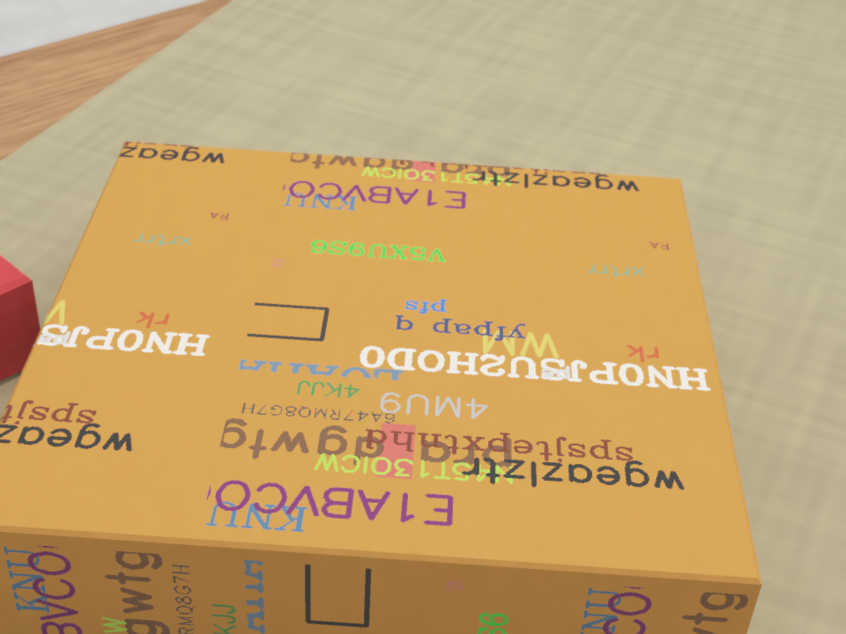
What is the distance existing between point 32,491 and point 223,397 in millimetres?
42

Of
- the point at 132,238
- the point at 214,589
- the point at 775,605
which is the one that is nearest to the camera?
the point at 214,589

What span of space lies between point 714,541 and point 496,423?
49 mm

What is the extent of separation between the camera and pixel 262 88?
1.425 ft

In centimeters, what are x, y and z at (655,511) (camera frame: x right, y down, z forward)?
(4.3, 3.6, 24.6)

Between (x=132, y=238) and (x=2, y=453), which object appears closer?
(x=2, y=453)

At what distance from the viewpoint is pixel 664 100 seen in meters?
0.441

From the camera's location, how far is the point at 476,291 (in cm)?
29.8

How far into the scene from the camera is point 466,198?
32.8 cm

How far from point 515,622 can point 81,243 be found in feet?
0.444

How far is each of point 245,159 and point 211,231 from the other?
3.3cm

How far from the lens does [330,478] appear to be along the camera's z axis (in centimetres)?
24.9

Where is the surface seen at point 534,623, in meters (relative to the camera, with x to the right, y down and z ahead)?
(0.021, 0.057, 0.244)

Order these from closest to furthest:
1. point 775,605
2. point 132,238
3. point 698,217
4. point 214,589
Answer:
point 214,589
point 775,605
point 132,238
point 698,217

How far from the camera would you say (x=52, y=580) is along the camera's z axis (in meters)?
0.243

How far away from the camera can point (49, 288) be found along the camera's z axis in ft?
1.128

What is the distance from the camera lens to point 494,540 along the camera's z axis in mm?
239

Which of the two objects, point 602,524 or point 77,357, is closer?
point 602,524

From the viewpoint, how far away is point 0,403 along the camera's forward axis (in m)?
0.308

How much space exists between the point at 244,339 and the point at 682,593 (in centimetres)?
10.5

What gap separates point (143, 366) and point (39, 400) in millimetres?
22

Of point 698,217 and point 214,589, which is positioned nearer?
point 214,589

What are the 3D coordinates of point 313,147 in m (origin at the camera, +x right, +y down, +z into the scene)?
(-0.034, -0.052, 0.406)
